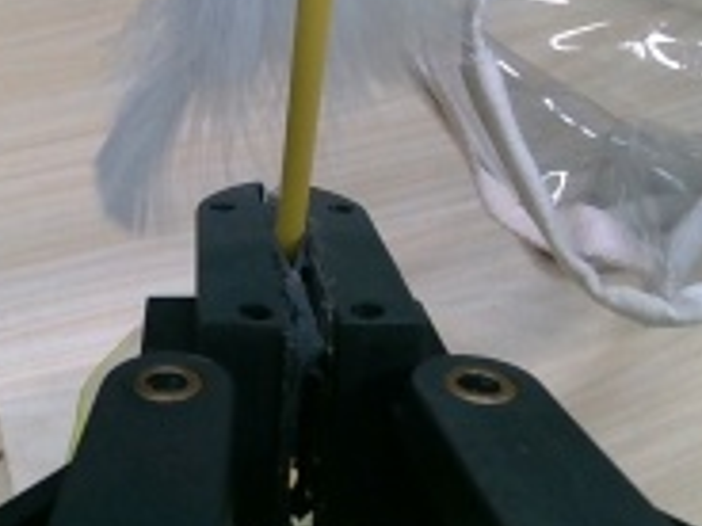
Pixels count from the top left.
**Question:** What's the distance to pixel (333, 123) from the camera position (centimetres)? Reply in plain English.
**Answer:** Along the camera's viewing axis, pixel (333, 123) is 33.3 cm out.

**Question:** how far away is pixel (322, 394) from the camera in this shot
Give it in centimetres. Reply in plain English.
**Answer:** The distance from the camera to pixel (322, 394) is 8.7 cm.

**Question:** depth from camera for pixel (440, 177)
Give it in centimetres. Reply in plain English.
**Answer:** The distance between the lens and pixel (440, 177) is 32.5 cm.

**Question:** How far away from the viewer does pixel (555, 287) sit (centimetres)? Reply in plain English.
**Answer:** Pixel (555, 287) appears at a camera distance of 30.6 cm.

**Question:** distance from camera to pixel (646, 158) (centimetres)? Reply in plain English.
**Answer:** Measured from the camera, pixel (646, 158) is 33.5 cm away.

